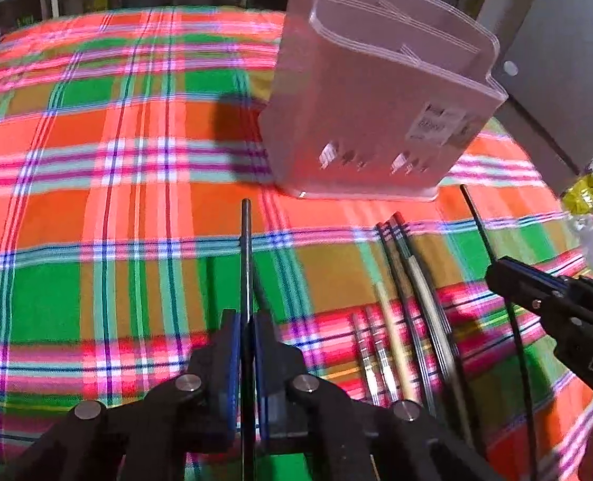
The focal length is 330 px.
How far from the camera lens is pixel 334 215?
21.5 centimetres

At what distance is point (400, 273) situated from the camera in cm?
20.4

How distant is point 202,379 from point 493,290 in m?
0.17

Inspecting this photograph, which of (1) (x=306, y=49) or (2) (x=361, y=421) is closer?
(2) (x=361, y=421)

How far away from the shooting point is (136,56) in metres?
0.25

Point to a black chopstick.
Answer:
[246, 246]

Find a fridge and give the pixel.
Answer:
(580, 56)

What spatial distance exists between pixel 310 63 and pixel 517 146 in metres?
0.41

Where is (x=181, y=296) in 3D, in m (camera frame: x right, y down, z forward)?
(-0.058, 0.029, 0.156)

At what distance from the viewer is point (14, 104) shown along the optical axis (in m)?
0.18

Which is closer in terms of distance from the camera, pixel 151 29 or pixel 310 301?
pixel 310 301

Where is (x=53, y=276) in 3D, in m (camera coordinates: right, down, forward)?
(-0.126, 0.020, 0.135)

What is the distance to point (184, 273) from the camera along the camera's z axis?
0.16 m

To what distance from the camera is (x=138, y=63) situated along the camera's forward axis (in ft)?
0.81

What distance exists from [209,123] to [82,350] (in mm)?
180

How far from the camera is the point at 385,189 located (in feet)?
0.77

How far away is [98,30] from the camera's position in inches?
12.04

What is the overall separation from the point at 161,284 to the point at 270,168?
0.11 m

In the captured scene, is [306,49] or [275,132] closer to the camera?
[306,49]

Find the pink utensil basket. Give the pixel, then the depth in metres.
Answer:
(374, 103), 0.167 metres
